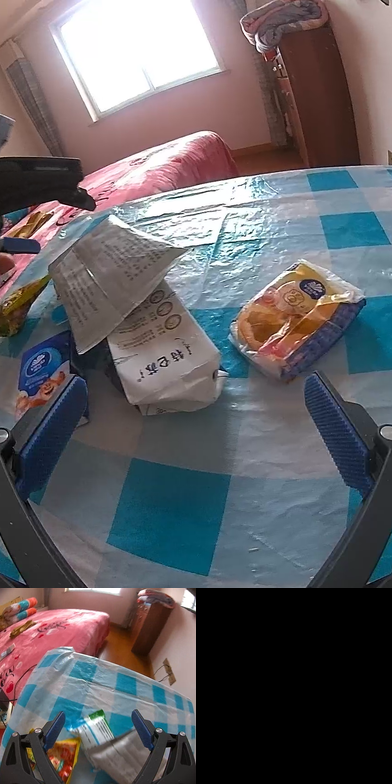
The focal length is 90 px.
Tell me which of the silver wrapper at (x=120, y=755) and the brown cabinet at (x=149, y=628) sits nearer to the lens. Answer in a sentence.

Of the silver wrapper at (x=120, y=755) and the brown cabinet at (x=149, y=628), the camera is closer to the silver wrapper.

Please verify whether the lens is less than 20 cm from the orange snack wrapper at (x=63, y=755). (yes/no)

Yes

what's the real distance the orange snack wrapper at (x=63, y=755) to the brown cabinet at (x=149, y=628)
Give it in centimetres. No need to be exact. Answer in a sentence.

Between the orange snack wrapper at (x=63, y=755) and the brown cabinet at (x=149, y=628), the distance is 150 cm.

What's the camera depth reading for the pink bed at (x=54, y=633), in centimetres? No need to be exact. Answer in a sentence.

From the viewpoint of this photo, the pink bed at (x=54, y=633) is 50 cm away.

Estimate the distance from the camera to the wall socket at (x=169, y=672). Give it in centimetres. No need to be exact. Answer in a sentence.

Measured from the camera, the wall socket at (x=169, y=672) is 76 cm away.

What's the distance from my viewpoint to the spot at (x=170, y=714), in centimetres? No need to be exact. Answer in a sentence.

Seen from the camera, the spot at (x=170, y=714) lies at a depth of 20 cm.

